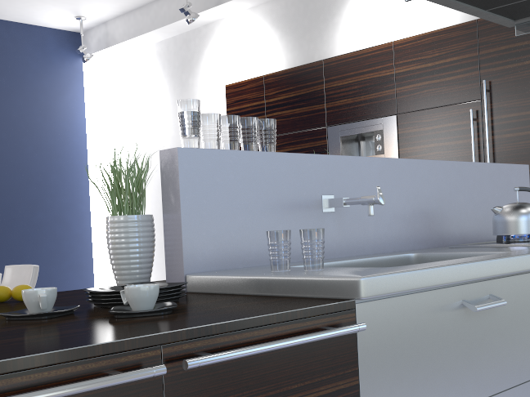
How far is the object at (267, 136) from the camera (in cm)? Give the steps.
Edges: (267, 117), (267, 151)
Physical span: about 11.9 cm
Span in the image = 151 - 117 = 34 px
Focal length: about 730 px
Depth = focal length * physical span / span in the image = 730 * 11.9 / 34 = 255.5 cm
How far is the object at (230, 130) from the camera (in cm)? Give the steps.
Edges: (230, 114), (230, 149)
Physical span: about 11.8 cm
Span in the image = 149 - 114 = 35 px
Depth = focal length * physical span / span in the image = 730 * 11.8 / 35 = 246.1 cm
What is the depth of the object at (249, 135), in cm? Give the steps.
Edges: (249, 116), (250, 150)
Physical span: about 11.8 cm
Span in the image = sqrt((250 - 249)^2 + (150 - 116)^2) = 34 px
Depth = focal length * physical span / span in the image = 730 * 11.8 / 34 = 253.4 cm
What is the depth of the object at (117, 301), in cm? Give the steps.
Edges: (90, 301), (181, 296)
Physical span: about 24.6 cm
Span in the image = sqrt((181 - 90)^2 + (301 - 296)^2) = 91 px
Depth = focal length * physical span / span in the image = 730 * 24.6 / 91 = 197.3 cm
